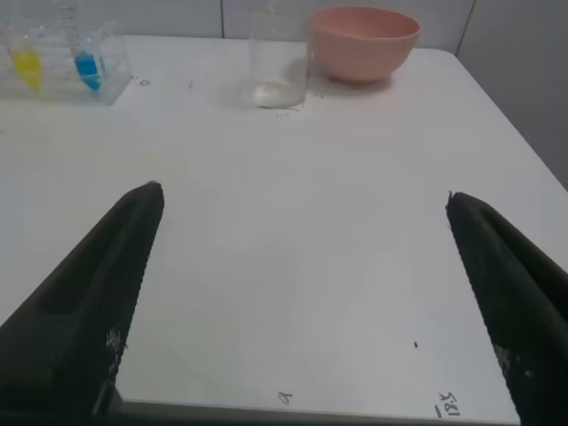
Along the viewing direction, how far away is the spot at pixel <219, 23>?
25.3 in
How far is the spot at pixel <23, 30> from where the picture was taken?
16.8 in
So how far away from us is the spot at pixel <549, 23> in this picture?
24.9 in
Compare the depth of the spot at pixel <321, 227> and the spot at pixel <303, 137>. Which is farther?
the spot at pixel <303, 137>
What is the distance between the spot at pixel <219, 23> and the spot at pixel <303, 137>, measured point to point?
13.6 in
